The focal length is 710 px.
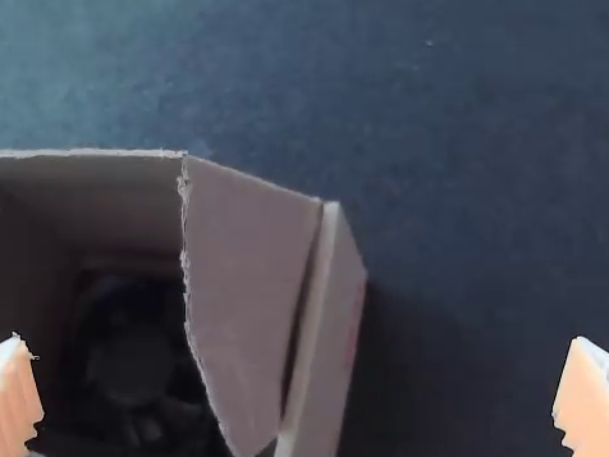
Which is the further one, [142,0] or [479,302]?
[142,0]

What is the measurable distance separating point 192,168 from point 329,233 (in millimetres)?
88

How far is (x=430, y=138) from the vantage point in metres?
0.378

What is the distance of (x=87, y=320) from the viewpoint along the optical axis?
358 millimetres

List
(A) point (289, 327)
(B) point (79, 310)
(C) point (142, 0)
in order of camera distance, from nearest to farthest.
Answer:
(A) point (289, 327) < (B) point (79, 310) < (C) point (142, 0)

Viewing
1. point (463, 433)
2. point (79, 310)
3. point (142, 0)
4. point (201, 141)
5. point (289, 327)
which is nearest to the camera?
point (289, 327)

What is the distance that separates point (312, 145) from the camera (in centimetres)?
39.4

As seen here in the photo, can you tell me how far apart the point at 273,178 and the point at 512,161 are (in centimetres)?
13.2

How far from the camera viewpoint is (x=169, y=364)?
32.9 centimetres

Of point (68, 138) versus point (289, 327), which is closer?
point (289, 327)

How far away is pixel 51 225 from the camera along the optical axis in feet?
1.086

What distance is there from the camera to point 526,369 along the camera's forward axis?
318 mm

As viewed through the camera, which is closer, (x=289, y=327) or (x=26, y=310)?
(x=289, y=327)

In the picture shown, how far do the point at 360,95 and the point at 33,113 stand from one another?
22.8cm

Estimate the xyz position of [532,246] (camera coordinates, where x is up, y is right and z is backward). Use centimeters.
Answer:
(-0.8, 11.6, -34.1)

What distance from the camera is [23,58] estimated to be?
1.591ft

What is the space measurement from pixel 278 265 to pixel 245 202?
0.106 ft

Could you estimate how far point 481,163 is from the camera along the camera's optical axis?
0.366m

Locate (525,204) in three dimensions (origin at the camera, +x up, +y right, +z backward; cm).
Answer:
(1.3, 11.5, -35.1)

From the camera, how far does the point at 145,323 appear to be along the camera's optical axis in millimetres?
344

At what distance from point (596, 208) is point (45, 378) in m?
0.301

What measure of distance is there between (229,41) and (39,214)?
18.5cm

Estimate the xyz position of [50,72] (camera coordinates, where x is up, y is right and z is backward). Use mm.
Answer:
(114, -183, -470)
